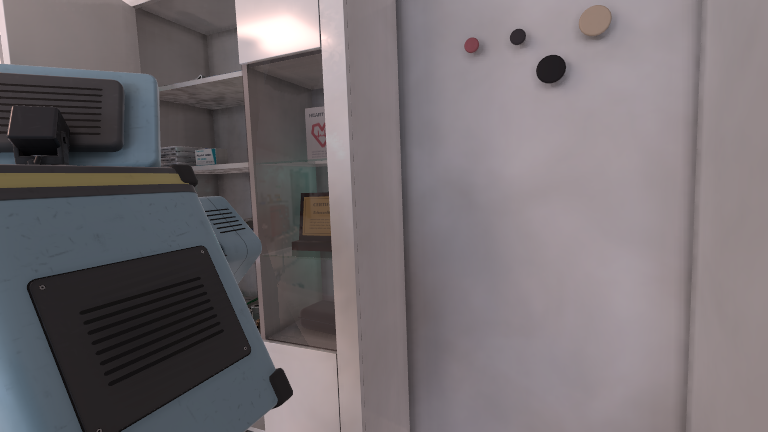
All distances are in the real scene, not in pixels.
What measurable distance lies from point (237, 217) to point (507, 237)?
34.61 inches

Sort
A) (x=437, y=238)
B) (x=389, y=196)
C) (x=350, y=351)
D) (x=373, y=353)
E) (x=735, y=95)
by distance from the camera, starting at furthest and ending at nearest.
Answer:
(x=437, y=238) > (x=389, y=196) > (x=373, y=353) > (x=350, y=351) > (x=735, y=95)

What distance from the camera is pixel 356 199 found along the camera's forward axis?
108.0 centimetres

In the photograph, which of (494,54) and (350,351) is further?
(494,54)

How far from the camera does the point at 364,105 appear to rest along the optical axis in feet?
3.691

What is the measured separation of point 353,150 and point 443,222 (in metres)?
0.484

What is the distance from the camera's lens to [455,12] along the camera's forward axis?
1.290 metres

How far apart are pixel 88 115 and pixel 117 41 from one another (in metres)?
0.783

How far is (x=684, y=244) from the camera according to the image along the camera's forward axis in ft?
3.606

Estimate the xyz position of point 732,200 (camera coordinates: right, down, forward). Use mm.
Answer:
(785, -35, 855)

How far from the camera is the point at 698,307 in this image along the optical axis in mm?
1049

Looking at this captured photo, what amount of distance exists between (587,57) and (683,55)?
0.784 ft

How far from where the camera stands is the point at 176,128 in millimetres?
1562

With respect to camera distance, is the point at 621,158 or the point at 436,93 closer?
the point at 621,158

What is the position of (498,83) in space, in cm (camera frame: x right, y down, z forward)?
(38.0, -43.9, 125.8)

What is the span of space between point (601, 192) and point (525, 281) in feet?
1.213

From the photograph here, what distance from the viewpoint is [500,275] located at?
1.317 m

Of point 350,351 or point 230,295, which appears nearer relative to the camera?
point 230,295

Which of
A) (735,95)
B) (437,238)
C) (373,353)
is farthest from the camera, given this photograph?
(437,238)

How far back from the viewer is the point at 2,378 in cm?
38.5

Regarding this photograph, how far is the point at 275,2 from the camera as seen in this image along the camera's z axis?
3.588 ft

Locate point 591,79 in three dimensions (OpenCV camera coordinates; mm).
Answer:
(629, -414, 1151)

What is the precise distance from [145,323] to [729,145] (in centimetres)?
120.8
